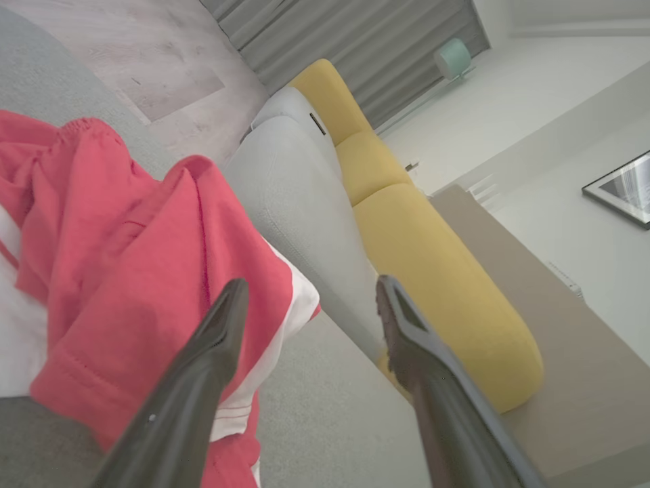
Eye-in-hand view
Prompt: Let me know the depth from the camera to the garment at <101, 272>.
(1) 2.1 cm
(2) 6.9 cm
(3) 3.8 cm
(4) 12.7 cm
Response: (4) 12.7 cm

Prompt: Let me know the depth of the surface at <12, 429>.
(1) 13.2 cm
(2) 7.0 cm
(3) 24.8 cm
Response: (1) 13.2 cm

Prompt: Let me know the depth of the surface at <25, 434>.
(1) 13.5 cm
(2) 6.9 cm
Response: (1) 13.5 cm

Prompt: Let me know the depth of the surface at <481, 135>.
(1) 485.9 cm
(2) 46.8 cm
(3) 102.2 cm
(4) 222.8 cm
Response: (4) 222.8 cm

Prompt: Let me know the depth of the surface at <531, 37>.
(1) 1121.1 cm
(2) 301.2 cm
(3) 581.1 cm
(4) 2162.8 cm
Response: (2) 301.2 cm

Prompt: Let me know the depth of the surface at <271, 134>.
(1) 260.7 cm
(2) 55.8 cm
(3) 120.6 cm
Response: (3) 120.6 cm

